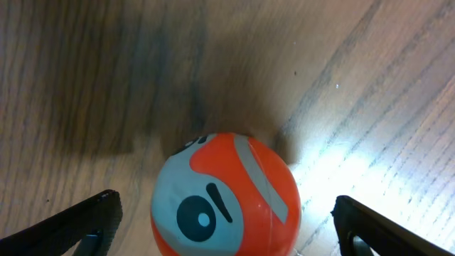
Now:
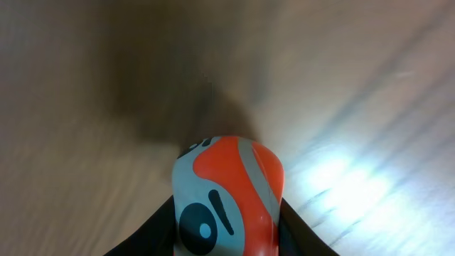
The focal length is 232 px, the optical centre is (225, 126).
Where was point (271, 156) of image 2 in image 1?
moved
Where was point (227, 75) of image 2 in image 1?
[171, 103]
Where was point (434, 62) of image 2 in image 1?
[364, 74]
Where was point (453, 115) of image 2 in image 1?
[389, 122]
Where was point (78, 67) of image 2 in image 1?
[22, 108]
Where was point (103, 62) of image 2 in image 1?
[47, 100]
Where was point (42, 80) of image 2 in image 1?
out of view
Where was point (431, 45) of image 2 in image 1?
[359, 59]
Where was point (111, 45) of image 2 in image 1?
[53, 84]
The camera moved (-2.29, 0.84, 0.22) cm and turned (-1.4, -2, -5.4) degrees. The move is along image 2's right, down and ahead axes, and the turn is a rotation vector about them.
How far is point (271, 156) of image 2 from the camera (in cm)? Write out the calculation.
In image 1: it moved, so can't triangulate
Estimated depth ≈ 8.6 cm
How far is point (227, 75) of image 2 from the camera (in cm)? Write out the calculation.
In image 1: (171, 103)
Lens distortion: small
With the camera's turn undone = (171, 103) rotated by (1.4, 2, 5.4) degrees = (182, 93)
Parallax in x = 182 − 227 = -45 px
Pixels from centre = 182 − 225 = -43 px
Depth = (focal length × move right − pixels from centre × move ahead) ÷ parallax = (232 × (-2.29) − (-43) × 0.22) ÷ (-45) = (-531.28 − (-9.46)) ÷ (-45) = -521.82 ÷ (-45) = 11.6 cm
